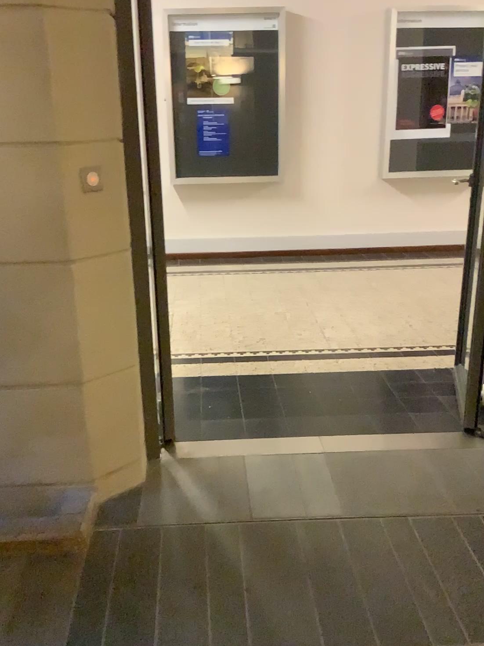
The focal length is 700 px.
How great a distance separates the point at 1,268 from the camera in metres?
2.35

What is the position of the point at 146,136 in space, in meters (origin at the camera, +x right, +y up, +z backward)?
(-0.36, 0.70, -2.66)

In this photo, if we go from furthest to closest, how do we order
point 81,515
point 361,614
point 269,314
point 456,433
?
point 269,314, point 456,433, point 81,515, point 361,614

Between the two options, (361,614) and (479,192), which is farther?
(479,192)

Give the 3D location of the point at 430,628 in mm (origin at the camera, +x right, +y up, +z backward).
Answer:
(539, -872, -1991)

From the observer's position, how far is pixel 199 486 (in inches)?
108

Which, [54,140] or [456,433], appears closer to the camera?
[54,140]

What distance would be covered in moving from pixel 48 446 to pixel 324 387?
165 cm

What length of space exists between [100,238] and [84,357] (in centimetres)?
43

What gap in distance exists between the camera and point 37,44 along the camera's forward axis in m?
2.15

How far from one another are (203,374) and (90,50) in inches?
79.0

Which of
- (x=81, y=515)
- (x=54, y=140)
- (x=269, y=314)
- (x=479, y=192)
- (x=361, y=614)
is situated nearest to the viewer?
(x=361, y=614)

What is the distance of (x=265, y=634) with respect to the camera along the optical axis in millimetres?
1969

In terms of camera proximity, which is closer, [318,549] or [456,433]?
[318,549]

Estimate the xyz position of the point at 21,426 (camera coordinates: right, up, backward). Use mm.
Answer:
(-797, -375, -2523)

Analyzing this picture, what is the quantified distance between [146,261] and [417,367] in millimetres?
1891

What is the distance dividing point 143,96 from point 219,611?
1.80 metres

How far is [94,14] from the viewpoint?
7.36 feet

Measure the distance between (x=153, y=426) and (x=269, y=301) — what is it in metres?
2.16

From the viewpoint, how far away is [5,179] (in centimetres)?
226

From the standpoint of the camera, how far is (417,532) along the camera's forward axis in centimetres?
243

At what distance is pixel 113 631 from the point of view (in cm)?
198

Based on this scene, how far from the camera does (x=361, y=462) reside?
291 cm
